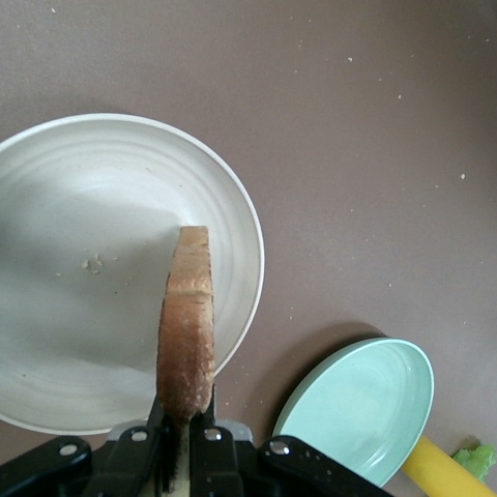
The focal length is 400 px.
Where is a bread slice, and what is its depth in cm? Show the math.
Pixel: (184, 356)
Opposite edges: (159, 326), (212, 326)
Apparent span = 212 − 159 = 53 px
Physical span ≈ 1.7 cm
Depth = focal length × physical span / apparent span = 400 × 1.7 / 53 = 12.8 cm
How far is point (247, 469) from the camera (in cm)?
10.8
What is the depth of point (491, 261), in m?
0.438
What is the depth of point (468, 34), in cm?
32.8
